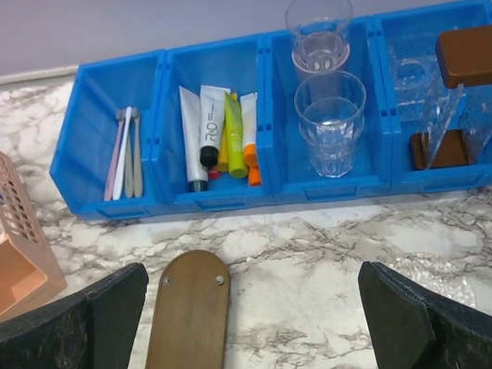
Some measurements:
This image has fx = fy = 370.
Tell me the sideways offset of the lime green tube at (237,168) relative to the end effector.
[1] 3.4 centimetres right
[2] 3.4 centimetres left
2
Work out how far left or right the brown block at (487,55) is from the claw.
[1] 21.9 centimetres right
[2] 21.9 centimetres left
1
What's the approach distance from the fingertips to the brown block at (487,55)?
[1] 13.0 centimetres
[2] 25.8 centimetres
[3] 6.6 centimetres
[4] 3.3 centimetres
2
